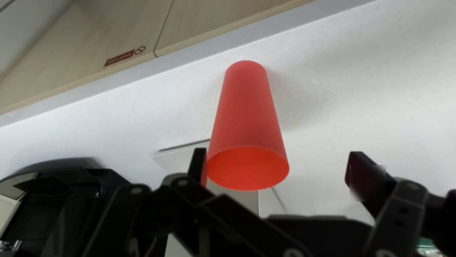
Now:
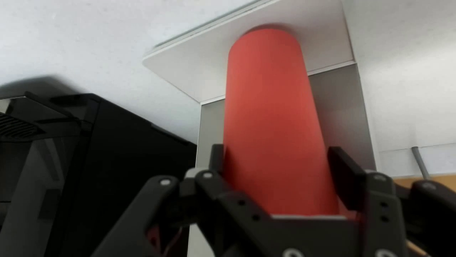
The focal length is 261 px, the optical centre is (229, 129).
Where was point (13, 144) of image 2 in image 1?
[39, 198]
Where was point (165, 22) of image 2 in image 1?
[168, 141]
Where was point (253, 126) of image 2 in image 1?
hidden
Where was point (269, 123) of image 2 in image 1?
hidden
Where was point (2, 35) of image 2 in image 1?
[79, 137]
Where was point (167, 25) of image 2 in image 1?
[168, 142]
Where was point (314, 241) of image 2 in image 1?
on the gripper
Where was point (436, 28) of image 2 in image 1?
[290, 155]
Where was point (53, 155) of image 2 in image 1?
[81, 206]
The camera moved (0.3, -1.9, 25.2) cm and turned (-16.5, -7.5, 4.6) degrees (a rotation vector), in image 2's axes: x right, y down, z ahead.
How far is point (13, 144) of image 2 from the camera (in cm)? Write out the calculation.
Same point in image 1: (39, 198)
Lens distortion: small
Corrected for the turn = (39, 198) rotated by (16.5, 7.5, -4.6) degrees = (95, 131)
Parallax in x = 95 - 13 = 82 px
Pixels from centre = 95 - 229 = -134 px
Depth = (focal length · move right - pixels from centre · move ahead) / parallax = (261 · 0.3 - (-134) · 25.2) / 82 = (78.3 - (-3376.8)) / 82 = 3455.1 / 82 = 42.1 cm
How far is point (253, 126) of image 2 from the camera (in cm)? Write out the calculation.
Same point in image 1: hidden, so can't triangulate
Depth by eye ≈ 15.5 cm
